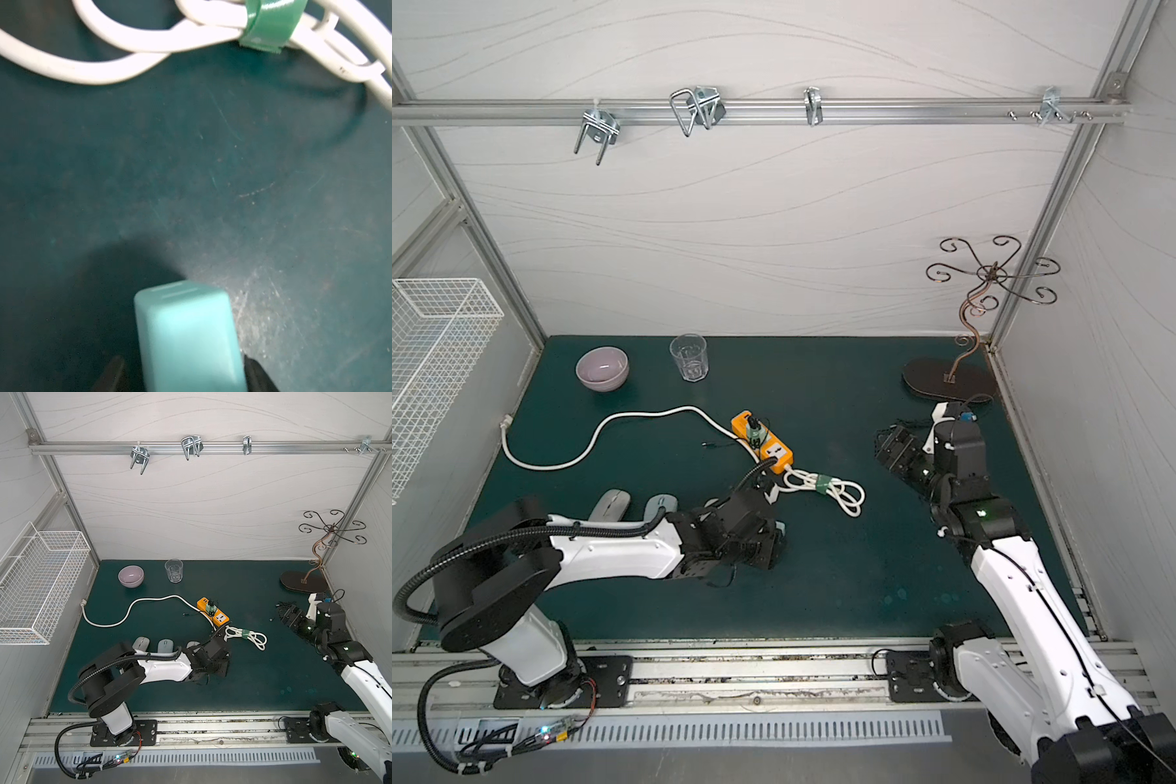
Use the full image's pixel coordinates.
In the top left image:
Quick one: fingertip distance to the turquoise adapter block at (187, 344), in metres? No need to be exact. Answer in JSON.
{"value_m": 0.03}

